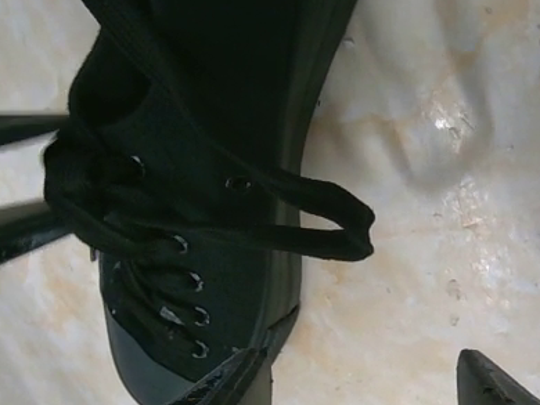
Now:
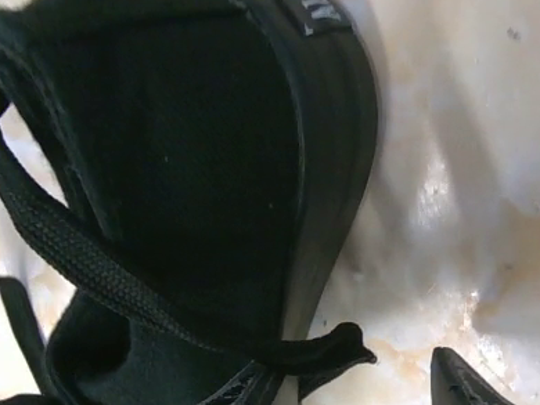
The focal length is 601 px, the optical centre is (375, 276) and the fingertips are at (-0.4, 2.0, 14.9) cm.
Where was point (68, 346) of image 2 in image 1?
[88, 90]
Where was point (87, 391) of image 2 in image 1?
[100, 128]
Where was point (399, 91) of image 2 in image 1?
out of view
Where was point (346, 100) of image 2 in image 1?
out of view
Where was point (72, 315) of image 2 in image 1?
[94, 62]
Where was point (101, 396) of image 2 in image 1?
[115, 132]
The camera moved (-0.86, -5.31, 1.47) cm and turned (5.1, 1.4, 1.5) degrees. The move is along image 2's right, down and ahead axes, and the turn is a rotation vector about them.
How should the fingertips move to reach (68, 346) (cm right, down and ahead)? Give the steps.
Match in image 1: (88, 90)
Lens distortion: small
Without the rotation = (88, 90) rotated by (-5.1, -1.4, -1.5) degrees = (72, 153)
Disparity in y = 153 − 346 = -193 px
Pixels from centre = 153 − 276 = -123 px
Depth = (focal length × move down − pixels from centre × move ahead) / disparity = (601 × (-5.31) − (-123) × 1.47) / (-193) = (-3191.31 − (-180.81)) / (-193) = -3010.5 / (-193) = 15.6 cm
Right of the camera = (x − centre x) × depth / focal length = (68 − 375) × 15.6 / 601 = -8.0 cm
Down from the camera = (y − centre y) × depth / focal length = (346 − 276) × 15.6 / 601 = 1.8 cm
From the fingertips = (right, down, depth) − fingertips = (-8.0, 1.8, 15.6) − (-0.4, 2.0, 14.9) = (-7.6, -0.2, 0.7) cm
Is that point where the fingertips would close? no
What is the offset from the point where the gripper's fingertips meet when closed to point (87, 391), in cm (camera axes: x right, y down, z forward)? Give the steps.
Match in image 1: (100, 128)
Lens distortion: small
Without the rotation = (100, 128) rotated by (-5.1, -1.4, -1.5) degrees = (84, 190)
Disparity in y = 190 − 391 = -201 px
Pixels from centre = 190 − 276 = -86 px
Depth = (focal length × move down − pixels from centre × move ahead) / disparity = (601 × (-5.31) − (-86) × 1.47) / (-201) = (-3191.31 − (-126.42)) / (-201) = -3064.89 / (-201) = 15.2 cm
Right of the camera = (x − centre x) × depth / focal length = (87 − 375) × 15.2 / 601 = -7.3 cm
Down from the camera = (y − centre y) × depth / focal length = (391 − 276) × 15.2 / 601 = 2.9 cm
From the fingertips = (right, down, depth) − fingertips = (-7.3, 2.9, 15.2) − (-0.4, 2.0, 14.9) = (-6.9, 0.9, 0.3) cm
Is that point where the fingertips would close? no
